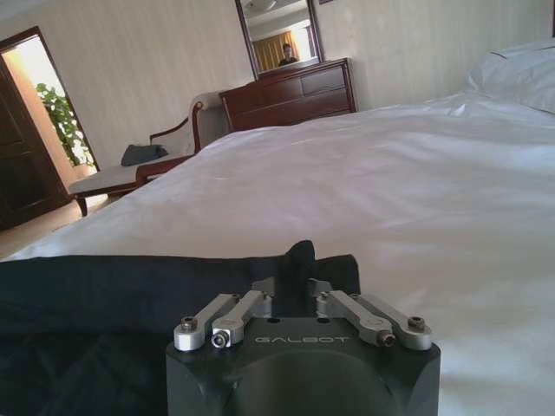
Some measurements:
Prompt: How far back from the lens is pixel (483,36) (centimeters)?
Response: 277.3 cm

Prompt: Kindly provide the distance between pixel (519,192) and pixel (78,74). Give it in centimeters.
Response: 451.8 cm

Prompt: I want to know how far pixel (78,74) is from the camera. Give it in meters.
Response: 3.827 m

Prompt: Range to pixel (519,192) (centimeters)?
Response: 39.6 cm

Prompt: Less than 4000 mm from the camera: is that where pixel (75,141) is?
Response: no

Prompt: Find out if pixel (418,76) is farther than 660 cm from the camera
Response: no

